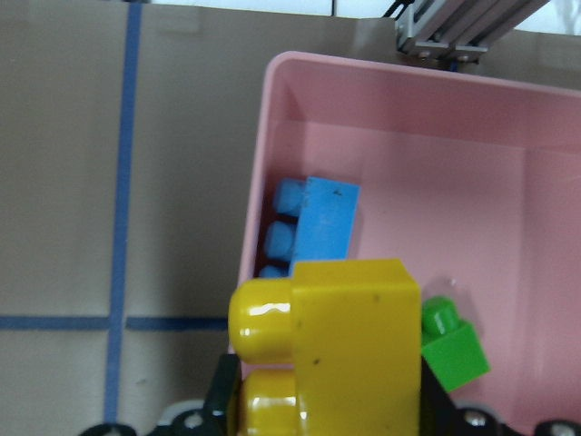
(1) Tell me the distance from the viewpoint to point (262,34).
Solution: It's about 299 millimetres away.
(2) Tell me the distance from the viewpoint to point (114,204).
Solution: It's about 284 millimetres away.
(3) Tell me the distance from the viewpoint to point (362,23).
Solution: It's about 304 millimetres away.
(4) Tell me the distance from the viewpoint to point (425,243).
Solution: It's about 302 millimetres away.
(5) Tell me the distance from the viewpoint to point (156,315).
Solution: It's about 282 millimetres away.
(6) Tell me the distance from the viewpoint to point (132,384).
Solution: It's about 278 millimetres away.
